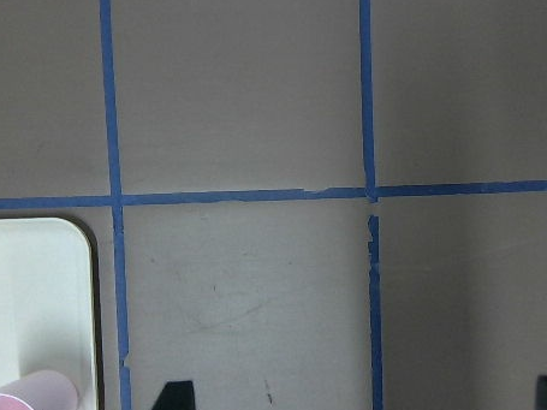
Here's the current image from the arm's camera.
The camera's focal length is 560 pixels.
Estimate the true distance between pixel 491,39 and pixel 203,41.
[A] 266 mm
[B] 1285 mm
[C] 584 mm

A

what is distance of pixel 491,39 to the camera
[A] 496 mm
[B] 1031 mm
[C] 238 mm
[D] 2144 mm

A

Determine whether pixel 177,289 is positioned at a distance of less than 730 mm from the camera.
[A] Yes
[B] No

A

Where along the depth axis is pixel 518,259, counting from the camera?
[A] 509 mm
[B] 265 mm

A

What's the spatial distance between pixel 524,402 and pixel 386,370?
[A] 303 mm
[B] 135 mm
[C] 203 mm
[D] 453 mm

B

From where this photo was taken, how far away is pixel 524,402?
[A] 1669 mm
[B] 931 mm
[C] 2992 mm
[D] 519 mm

D

